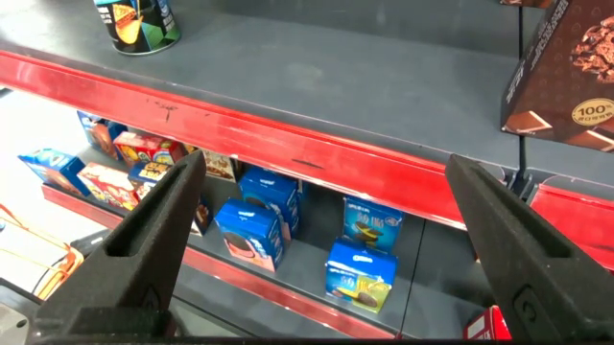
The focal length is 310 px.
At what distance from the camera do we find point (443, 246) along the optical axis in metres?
0.615

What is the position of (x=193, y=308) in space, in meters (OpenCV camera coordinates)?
(-0.233, 0.281, 0.646)

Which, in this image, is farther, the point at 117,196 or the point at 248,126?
the point at 117,196

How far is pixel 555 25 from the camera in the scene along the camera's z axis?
162 mm

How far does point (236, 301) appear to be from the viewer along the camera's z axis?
0.645 m

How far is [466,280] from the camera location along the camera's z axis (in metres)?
0.573

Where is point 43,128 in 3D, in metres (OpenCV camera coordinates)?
(-0.762, -0.128, 0.902)

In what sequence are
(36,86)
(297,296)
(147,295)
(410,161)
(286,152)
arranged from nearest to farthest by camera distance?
1. (147,295)
2. (410,161)
3. (286,152)
4. (36,86)
5. (297,296)

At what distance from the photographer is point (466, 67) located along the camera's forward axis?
268 millimetres

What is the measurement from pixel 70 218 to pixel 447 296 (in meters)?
0.878

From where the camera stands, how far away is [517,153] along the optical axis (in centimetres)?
20.4

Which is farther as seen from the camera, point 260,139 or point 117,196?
point 117,196

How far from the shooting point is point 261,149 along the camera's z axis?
0.850 ft

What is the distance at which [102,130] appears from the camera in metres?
0.704

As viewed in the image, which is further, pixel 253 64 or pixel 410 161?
pixel 253 64

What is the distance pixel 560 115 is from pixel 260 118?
0.202m

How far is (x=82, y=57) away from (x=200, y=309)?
1.697 ft

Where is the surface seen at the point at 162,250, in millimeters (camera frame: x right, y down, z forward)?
(-38, 21, 84)

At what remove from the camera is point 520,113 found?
200 millimetres

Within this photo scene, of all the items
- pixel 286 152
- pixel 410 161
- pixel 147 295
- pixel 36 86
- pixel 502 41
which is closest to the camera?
pixel 147 295

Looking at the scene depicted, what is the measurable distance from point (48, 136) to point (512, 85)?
3.546 feet

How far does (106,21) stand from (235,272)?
1.559ft

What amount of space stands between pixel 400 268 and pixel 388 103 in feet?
1.439
